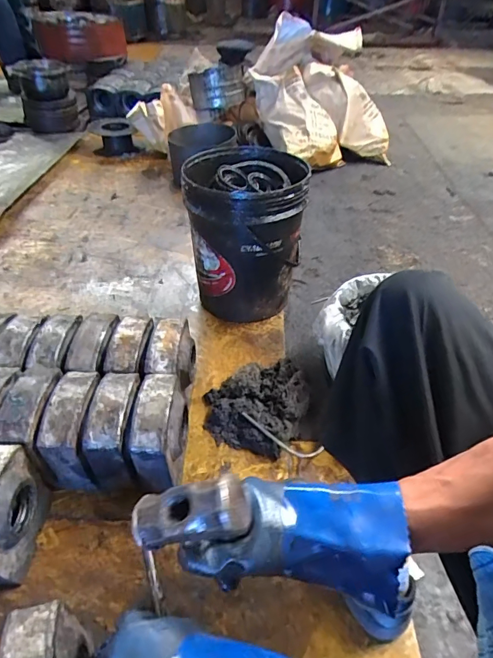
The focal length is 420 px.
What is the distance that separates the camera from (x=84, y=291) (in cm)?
127.4

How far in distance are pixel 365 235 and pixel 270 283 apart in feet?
2.229

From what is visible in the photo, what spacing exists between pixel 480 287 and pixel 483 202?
705mm

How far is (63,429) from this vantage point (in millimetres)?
685

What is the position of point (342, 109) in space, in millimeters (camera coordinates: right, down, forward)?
(501, -1148, 2193)

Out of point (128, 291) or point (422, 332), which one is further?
point (128, 291)

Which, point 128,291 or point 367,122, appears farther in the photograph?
point 367,122

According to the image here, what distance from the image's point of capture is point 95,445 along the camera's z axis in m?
0.680

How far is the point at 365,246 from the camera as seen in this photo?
5.018 ft

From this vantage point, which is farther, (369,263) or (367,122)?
(367,122)

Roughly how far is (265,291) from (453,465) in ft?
2.494

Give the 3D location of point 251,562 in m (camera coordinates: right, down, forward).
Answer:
(0.004, 0.209, 0.371)

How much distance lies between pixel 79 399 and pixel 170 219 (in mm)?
1106

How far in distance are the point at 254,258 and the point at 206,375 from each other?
31.2 cm

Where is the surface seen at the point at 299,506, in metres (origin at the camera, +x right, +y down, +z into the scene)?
(0.051, 0.170, 0.400)

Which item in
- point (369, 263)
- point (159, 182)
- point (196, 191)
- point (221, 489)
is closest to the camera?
point (221, 489)

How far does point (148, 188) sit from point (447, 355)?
183.6cm

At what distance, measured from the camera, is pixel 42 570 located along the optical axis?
697mm

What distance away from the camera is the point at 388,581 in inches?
14.39

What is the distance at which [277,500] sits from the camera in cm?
40.1

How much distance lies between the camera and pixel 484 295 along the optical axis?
131.9cm

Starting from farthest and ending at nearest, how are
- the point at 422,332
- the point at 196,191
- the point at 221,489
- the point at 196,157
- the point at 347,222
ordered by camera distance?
the point at 347,222 → the point at 196,157 → the point at 196,191 → the point at 422,332 → the point at 221,489

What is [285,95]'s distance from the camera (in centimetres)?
228.2
